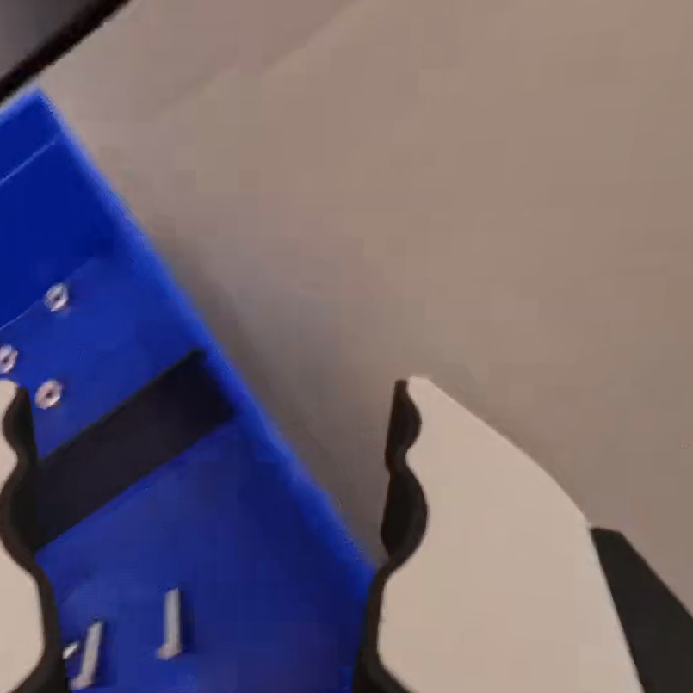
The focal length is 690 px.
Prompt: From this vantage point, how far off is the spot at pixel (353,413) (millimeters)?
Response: 334mm.

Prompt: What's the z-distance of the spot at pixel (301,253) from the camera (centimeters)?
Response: 37cm.

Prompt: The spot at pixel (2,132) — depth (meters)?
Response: 0.30m.

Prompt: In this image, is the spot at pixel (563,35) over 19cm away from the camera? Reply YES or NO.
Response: YES.

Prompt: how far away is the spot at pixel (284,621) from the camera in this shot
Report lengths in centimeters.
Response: 30cm.

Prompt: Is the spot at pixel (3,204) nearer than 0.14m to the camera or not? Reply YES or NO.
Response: NO.

